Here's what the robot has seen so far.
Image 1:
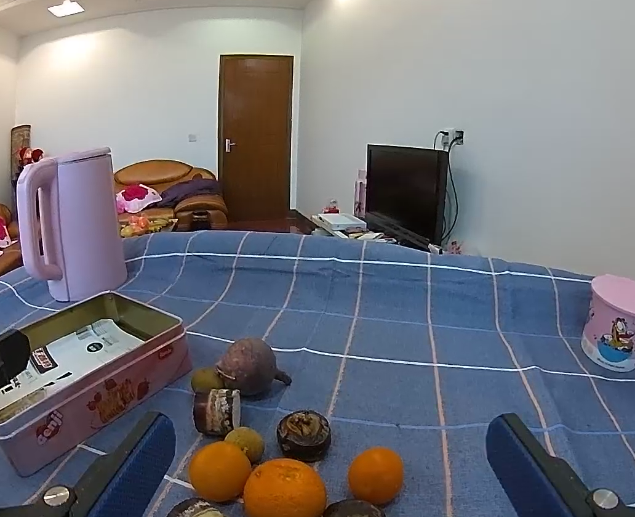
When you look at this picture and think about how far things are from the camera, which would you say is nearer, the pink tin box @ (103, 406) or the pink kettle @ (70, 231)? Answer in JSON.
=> {"estimate": "pink tin box"}
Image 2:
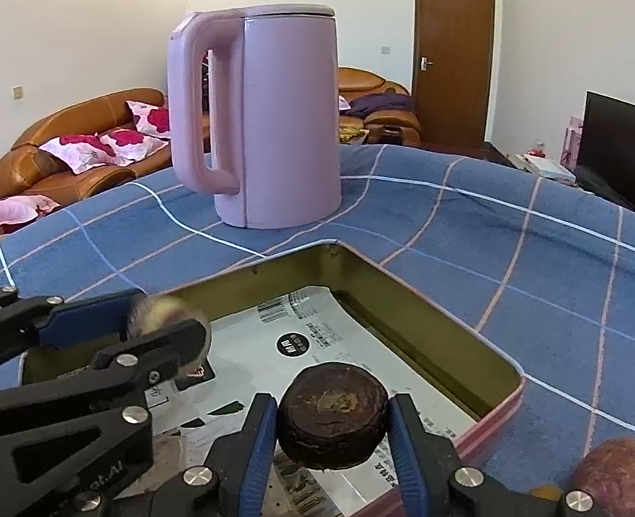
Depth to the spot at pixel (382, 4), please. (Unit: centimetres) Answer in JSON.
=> {"estimate_cm": 334.1}
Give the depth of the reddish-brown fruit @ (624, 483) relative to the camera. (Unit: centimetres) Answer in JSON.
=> {"estimate_cm": 8.7}
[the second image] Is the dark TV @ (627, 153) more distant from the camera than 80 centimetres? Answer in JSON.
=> {"estimate": true}
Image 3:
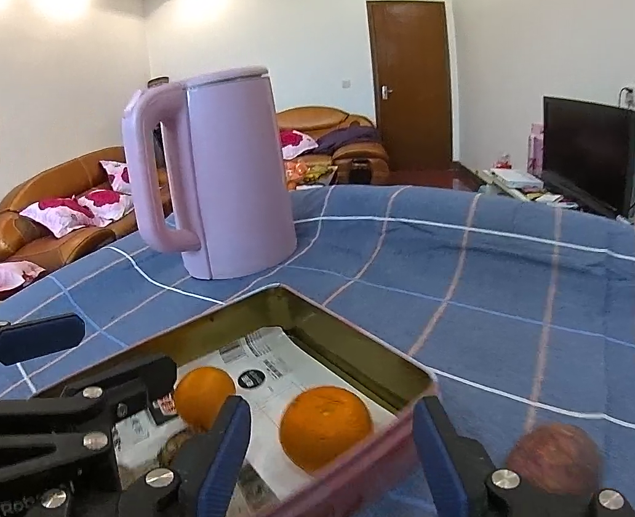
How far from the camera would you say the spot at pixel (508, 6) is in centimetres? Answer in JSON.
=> {"estimate_cm": 209.1}
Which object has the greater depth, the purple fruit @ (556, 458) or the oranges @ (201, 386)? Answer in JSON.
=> {"estimate": "oranges"}
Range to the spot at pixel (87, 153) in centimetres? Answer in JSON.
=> {"estimate_cm": 294.3}
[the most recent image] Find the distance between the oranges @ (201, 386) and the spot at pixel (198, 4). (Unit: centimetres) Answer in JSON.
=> {"estimate_cm": 476.5}
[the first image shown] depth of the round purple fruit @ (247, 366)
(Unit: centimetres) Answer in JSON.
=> {"estimate_cm": 28.0}
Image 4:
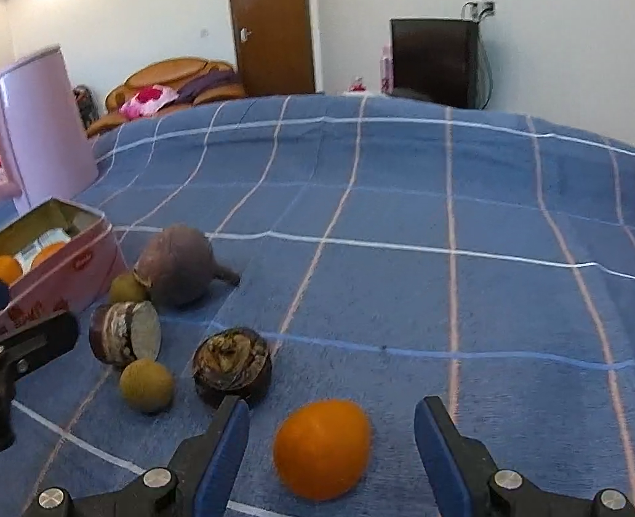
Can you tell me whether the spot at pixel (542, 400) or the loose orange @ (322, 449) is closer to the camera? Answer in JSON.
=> {"estimate": "loose orange @ (322, 449)"}
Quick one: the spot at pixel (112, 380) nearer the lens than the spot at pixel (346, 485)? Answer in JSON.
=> {"estimate": false}
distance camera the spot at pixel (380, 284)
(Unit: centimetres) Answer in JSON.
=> {"estimate_cm": 22.0}
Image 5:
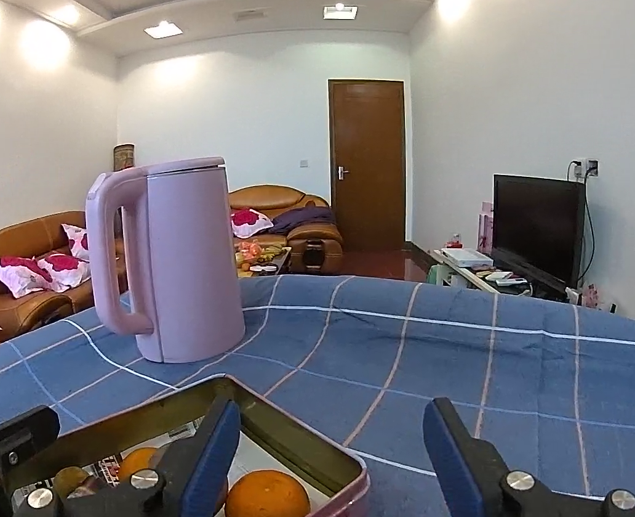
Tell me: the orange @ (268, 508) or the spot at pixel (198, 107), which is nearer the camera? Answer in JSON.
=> {"estimate": "orange @ (268, 508)"}
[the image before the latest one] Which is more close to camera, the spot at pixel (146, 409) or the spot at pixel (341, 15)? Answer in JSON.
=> {"estimate": "spot at pixel (146, 409)"}
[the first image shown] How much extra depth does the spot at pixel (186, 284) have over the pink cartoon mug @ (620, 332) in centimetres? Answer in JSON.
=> {"estimate_cm": 20.9}
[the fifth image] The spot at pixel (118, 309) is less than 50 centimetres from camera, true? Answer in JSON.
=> {"estimate": true}
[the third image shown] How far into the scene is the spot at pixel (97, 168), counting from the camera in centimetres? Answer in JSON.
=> {"estimate_cm": 267.8}
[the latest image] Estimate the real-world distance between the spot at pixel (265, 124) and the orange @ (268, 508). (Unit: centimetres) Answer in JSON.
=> {"estimate_cm": 431.0}
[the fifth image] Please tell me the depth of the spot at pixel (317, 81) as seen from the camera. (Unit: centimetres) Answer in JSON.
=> {"estimate_cm": 403.1}
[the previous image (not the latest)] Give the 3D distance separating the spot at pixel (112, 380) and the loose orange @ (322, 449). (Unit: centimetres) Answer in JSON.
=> {"estimate_cm": 12.7}
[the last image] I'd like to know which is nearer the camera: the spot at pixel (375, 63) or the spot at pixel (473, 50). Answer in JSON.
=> {"estimate": "spot at pixel (473, 50)"}
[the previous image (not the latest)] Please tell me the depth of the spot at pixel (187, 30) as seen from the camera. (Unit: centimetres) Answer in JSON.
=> {"estimate_cm": 338.7}
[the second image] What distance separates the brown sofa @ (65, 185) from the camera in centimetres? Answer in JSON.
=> {"estimate_cm": 162.2}
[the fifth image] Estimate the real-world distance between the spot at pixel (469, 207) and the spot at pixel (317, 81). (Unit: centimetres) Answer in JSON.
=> {"estimate_cm": 241.1}
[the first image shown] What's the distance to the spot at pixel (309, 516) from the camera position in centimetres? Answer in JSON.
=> {"estimate_cm": 16.4}
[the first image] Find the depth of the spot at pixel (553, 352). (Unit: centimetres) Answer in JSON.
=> {"estimate_cm": 35.8}
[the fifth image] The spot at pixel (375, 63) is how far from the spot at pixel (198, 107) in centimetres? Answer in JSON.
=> {"estimate_cm": 211.1}
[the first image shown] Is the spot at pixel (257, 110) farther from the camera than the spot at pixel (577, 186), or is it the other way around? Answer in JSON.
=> {"estimate": "spot at pixel (257, 110)"}
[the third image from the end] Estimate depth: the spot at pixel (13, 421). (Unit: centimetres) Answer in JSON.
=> {"estimate_cm": 7.6}
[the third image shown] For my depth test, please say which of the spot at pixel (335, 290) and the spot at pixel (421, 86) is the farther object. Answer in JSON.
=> {"estimate": "spot at pixel (421, 86)"}
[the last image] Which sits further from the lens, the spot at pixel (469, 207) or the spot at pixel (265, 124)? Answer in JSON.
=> {"estimate": "spot at pixel (265, 124)"}
